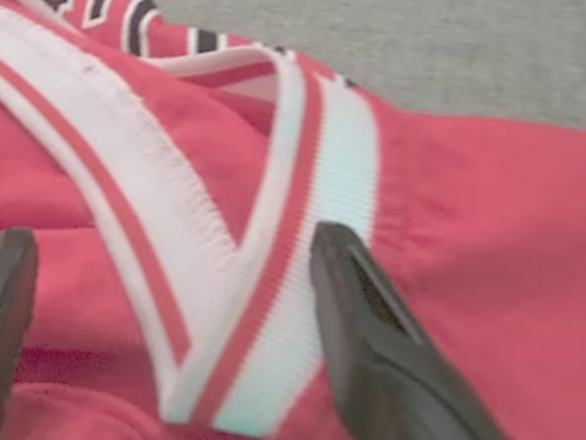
What is the distance between the camera and pixel (578, 115) (m)?
0.173m
Which is the more faraway one, pixel (55, 286) or pixel (221, 21)?
Pixel (221, 21)
Give me the range from the camera to pixel (226, 393). (in m)
0.108m
Of pixel (326, 352) and pixel (94, 327), which lies nearer to the camera?
Pixel (326, 352)
What depth does the camera see pixel (73, 102) at (m)?
0.144m
Judging from the image, how far is pixel (326, 352) from pixel (226, 393) (m)?
0.021m
